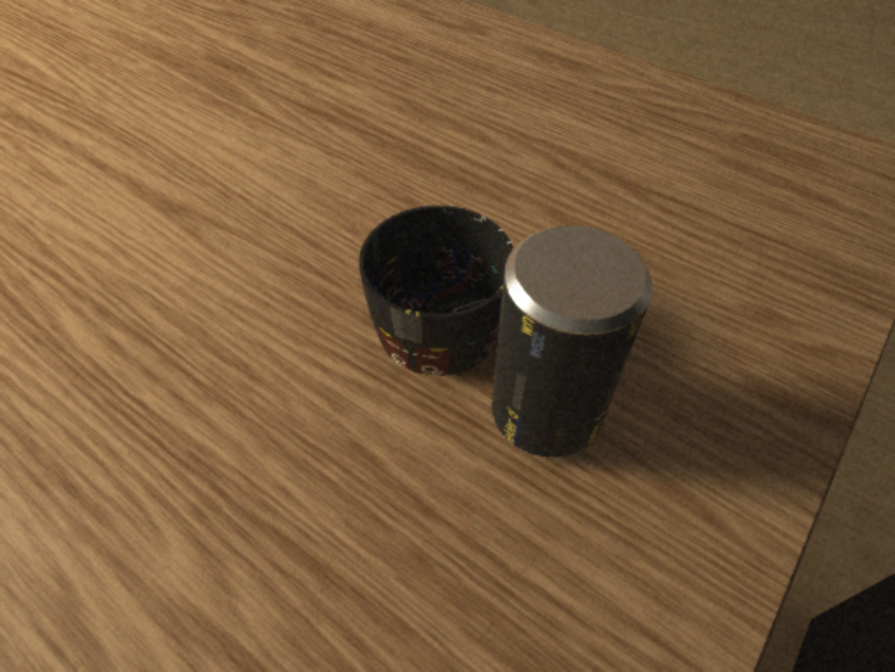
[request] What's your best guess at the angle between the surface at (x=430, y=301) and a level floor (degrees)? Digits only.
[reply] 0
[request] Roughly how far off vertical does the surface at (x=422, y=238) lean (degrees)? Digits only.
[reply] 4
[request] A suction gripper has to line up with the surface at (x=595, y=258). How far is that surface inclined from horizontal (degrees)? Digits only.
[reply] 0
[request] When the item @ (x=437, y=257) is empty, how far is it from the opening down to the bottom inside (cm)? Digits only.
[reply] 6.0
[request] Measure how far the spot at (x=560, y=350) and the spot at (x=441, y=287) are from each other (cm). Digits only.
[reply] 17.1
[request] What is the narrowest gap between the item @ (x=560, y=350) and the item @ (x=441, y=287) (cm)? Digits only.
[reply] 1.4
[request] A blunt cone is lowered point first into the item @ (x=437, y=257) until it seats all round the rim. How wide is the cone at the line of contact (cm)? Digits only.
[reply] 8.7
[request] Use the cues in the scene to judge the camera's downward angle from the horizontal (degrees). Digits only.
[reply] 52
